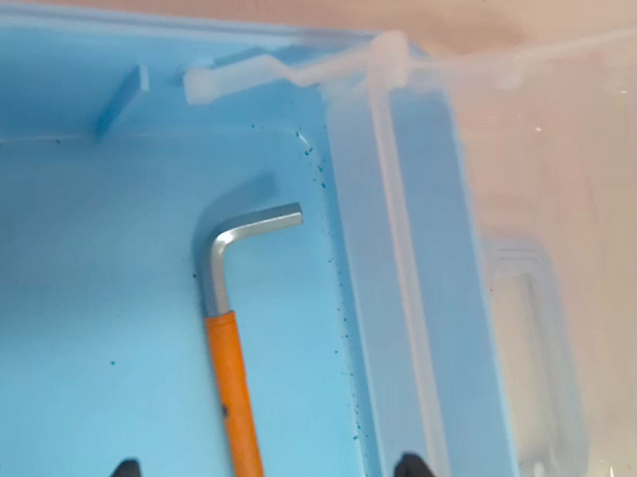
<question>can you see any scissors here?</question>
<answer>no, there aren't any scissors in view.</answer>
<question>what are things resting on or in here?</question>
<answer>they're in a light blue plastic container with dark specks on its bottom.</answer>
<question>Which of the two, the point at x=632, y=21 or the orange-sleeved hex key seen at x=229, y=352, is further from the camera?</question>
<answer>The point at x=632, y=21</answer>
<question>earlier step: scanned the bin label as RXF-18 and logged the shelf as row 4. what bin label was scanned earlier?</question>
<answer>the bin label was RXF-18.</answer>
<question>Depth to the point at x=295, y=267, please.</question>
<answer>22 centimeters</answer>
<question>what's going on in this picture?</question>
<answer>a bent metal hex key with an orange sleeve lies in a blue plastic container, with a see-through plastic piece over to the right.</answer>
